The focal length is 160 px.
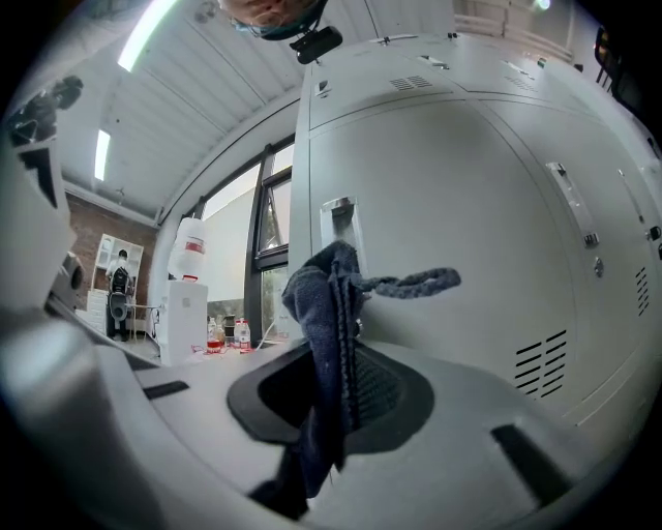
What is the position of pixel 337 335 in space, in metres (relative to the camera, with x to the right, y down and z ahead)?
(0.003, 0.043, 0.083)

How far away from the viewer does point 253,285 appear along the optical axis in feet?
3.747

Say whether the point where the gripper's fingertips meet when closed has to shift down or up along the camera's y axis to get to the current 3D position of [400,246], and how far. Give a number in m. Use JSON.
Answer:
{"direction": "up", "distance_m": 0.065}

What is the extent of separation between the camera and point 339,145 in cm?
18.5

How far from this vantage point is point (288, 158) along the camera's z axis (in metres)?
1.499

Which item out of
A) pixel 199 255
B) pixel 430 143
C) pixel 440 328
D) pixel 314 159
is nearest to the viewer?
pixel 440 328

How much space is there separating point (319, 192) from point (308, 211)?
0.028 meters

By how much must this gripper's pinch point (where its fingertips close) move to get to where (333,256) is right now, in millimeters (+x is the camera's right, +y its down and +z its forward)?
(7, -56, 0)

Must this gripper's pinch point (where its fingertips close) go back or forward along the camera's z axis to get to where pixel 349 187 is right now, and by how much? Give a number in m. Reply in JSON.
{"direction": "forward", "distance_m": 0.056}

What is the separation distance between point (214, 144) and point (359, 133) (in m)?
2.642

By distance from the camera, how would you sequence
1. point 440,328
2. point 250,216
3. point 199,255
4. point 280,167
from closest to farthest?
point 440,328, point 199,255, point 250,216, point 280,167

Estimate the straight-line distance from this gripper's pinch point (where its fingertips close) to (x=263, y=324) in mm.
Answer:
1238

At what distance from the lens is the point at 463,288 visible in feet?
0.331

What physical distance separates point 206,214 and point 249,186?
110.6cm

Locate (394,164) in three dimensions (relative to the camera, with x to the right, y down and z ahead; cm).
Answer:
(6.7, -10.5, 14.8)

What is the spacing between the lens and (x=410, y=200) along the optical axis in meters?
0.133

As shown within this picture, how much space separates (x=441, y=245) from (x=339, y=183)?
12.4 cm

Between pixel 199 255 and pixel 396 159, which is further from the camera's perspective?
pixel 199 255

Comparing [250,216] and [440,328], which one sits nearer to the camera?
[440,328]

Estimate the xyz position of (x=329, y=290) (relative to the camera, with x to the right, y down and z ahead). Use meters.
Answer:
(-0.002, 0.018, 0.093)

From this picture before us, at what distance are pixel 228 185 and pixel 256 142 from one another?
769mm

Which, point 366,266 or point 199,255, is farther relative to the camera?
point 199,255

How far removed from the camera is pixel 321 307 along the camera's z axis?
0.292 ft

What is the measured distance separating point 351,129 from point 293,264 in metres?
0.205

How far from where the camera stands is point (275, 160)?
159.5 centimetres

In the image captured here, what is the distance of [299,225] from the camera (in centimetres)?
17.6

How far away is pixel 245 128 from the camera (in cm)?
138.7
